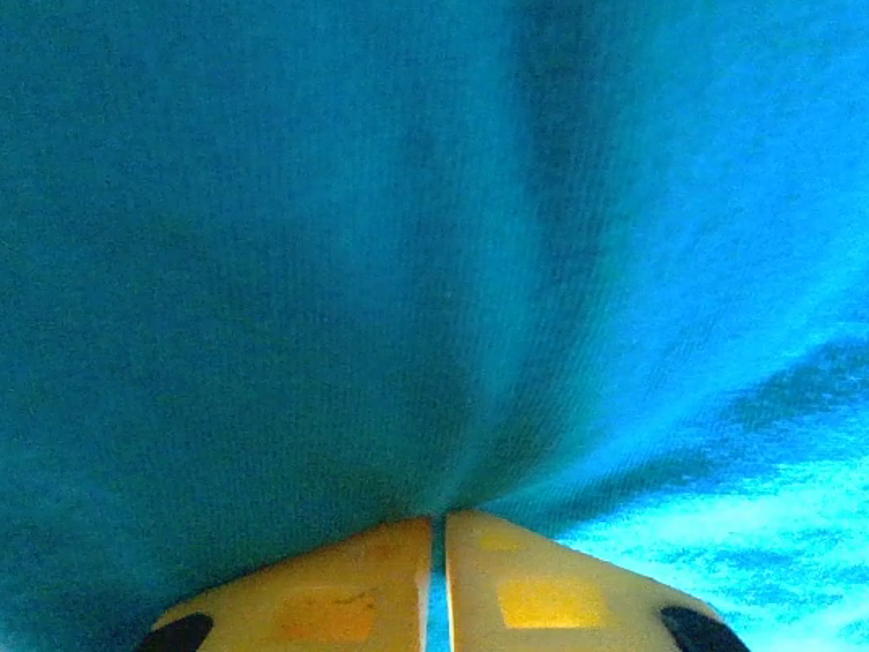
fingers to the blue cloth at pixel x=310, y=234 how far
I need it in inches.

About 2.1 inches.

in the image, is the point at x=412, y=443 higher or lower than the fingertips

Higher.

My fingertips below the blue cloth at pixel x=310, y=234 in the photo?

Yes.

